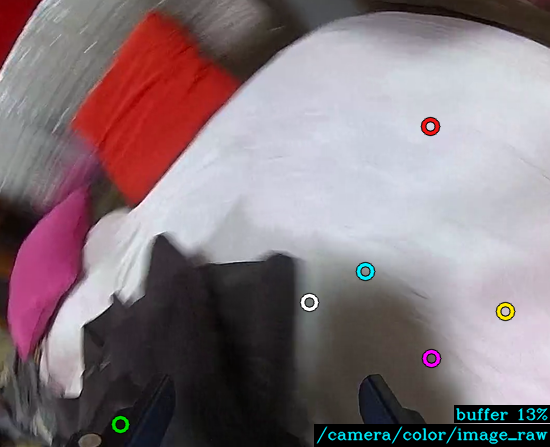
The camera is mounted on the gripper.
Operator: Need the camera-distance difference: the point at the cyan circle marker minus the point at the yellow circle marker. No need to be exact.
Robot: 3 inches
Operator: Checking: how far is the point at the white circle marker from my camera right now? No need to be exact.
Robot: 8 inches
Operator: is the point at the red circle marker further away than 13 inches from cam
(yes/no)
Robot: No
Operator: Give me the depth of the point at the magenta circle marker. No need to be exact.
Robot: 5 inches
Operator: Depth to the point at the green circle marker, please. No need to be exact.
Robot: 3 inches
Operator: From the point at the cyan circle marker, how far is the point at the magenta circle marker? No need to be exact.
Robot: 3 inches
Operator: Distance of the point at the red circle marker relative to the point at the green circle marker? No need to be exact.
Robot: 10 inches
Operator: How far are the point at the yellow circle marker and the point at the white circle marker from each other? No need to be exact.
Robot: 5 inches
